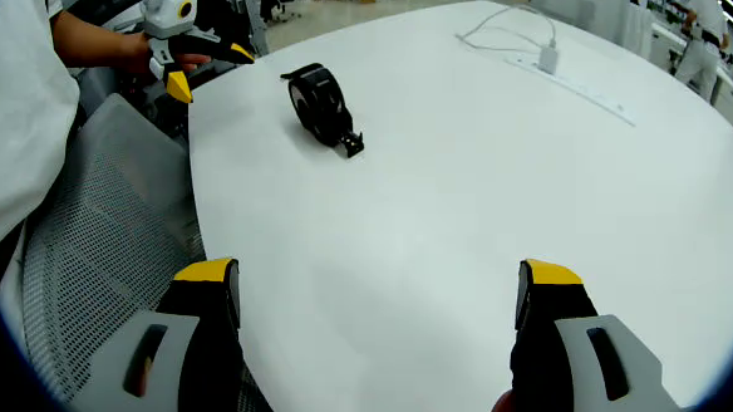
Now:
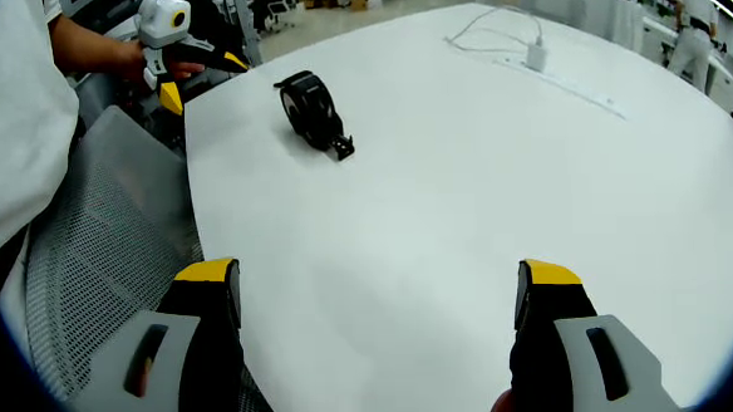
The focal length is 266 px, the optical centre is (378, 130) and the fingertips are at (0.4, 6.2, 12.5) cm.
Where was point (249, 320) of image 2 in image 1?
[248, 320]
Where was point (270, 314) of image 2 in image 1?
[269, 313]
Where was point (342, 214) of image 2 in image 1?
[348, 212]
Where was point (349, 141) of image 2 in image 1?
[359, 138]
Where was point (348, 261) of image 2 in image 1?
[353, 262]
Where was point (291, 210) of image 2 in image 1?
[296, 206]
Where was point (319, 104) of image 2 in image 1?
[329, 99]
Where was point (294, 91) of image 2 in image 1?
[303, 84]
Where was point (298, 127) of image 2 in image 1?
[305, 121]
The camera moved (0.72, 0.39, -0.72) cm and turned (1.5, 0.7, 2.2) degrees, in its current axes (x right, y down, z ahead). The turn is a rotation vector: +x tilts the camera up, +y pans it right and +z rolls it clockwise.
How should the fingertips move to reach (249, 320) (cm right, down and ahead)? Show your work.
Match in image 1: (248, 320)
Lens distortion: significant, but it mostly cancels in the depth
Without the rotation = (248, 320) rotated by (-1.5, -0.7, -2.2) degrees = (249, 337)
Shift in y = 337 − 320 = 17 px
Pixels from centre = 337 − 130 = 207 px
Depth = (focal length × move down − pixels from centre × move ahead) / shift = (266 × 0.39 − 207 × (-0.72)) / 17 = (103.74 − (-149.04)) / 17 = 252.78 / 17 = 14.9 cm
Right of the camera ≈ -10.0 cm
Down from the camera ≈ 14.8 cm
From the fingertips = (right, down, depth) − fingertips = (-10.0, 14.8, 14.9) − (0.4, 6.2, 12.5) = (-10.4, 8.6, 2.4) cm
Is that point where the fingertips would close? no
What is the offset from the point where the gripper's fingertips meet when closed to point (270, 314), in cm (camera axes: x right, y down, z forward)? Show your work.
Match in image 1: (269, 313)
Lens distortion: significant, but it mostly cancels in the depth
Without the rotation = (269, 313) rotated by (-1.5, -0.7, -2.2) degrees = (271, 329)
Shift in y = 329 − 314 = 15 px
Pixels from centre = 329 − 130 = 199 px
Depth = (focal length × move down − pixels from centre × move ahead) / shift = (266 × 0.39 − 199 × (-0.72)) / 15 = (103.74 − (-143.28)) / 15 = 247.02 / 15 = 16.5 cm
Right of the camera ≈ -8.8 cm
Down from the camera ≈ 15.0 cm
From the fingertips = (right, down, depth) − fingertips = (-8.8, 15.0, 16.5) − (0.4, 6.2, 12.5) = (-9.2, 8.8, 4.0) cm
Is that point where the fingertips would close? no
